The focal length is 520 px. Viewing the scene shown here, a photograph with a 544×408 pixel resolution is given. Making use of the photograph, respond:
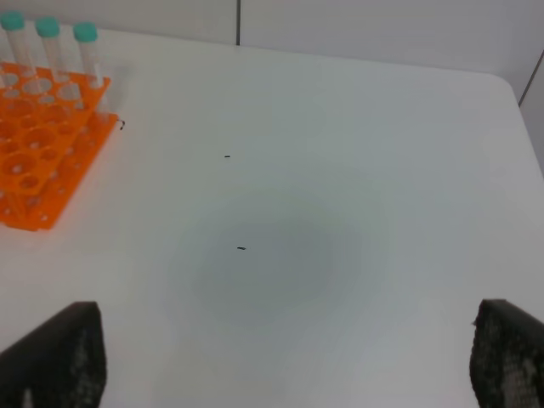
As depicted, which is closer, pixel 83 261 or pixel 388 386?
pixel 388 386

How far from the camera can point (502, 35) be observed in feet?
2.124

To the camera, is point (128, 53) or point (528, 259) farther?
point (128, 53)

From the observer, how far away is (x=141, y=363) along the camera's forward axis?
394mm

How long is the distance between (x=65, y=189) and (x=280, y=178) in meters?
0.207

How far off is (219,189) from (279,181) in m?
0.062

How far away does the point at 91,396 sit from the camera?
112 millimetres

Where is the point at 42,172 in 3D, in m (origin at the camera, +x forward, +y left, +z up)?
(0.445, 0.196, 0.028)

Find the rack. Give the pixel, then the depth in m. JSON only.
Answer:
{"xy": [38, 162], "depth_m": 0.450}

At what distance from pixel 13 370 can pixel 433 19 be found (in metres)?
0.653

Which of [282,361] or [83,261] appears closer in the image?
[282,361]

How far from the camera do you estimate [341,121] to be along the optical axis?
601 millimetres

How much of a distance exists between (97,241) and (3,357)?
1.270 feet

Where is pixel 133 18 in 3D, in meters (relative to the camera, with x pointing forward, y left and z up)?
(0.676, 0.181, 0.241)

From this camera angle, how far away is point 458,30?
2.125 ft

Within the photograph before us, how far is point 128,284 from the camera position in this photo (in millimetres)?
438

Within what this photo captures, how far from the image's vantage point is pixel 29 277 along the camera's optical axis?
43.4 centimetres

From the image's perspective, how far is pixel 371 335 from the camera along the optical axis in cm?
42.5
